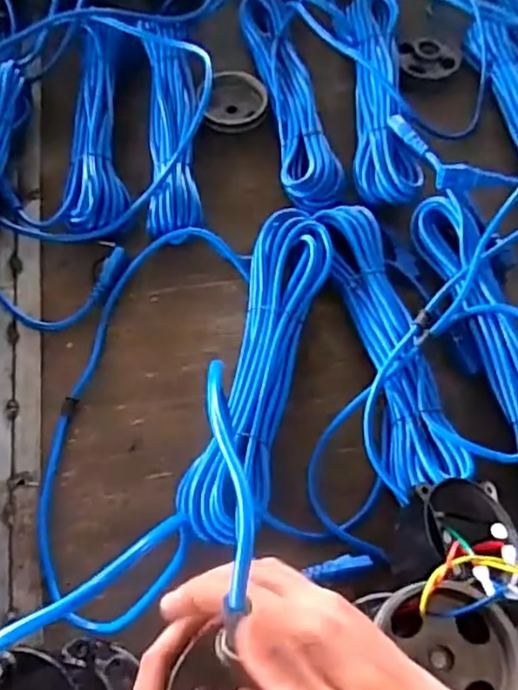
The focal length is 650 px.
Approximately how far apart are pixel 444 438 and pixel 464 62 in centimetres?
56.2

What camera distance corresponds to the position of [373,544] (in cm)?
60.3

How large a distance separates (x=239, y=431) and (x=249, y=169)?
0.378 metres

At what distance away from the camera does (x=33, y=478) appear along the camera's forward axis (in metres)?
0.624

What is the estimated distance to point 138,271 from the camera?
2.423ft

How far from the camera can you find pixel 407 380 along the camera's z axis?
2.092 feet

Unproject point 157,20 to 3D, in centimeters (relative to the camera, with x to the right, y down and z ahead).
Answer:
(-13.5, -42.7, 87.9)

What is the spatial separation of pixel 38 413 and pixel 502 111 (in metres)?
0.674

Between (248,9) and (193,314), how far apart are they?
0.462m

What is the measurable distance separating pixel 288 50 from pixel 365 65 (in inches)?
3.98

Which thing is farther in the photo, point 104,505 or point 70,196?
point 70,196

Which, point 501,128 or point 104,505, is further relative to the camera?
point 501,128

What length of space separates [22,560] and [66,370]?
7.81 inches

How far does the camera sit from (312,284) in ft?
2.232

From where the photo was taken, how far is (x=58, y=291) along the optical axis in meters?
0.733

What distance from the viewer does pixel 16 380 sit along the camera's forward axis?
26.36 inches

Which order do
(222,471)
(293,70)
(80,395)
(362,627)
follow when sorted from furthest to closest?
(293,70) → (80,395) → (222,471) → (362,627)

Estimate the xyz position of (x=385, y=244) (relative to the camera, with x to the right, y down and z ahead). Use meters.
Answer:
(0.143, -0.114, 0.758)

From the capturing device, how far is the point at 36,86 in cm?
89.3

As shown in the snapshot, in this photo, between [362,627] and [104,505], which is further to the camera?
[104,505]

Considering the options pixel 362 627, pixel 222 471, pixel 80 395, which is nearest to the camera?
pixel 362 627

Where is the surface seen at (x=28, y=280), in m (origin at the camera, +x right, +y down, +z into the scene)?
(-0.262, -0.073, 0.734)

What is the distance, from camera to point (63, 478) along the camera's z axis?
617 millimetres
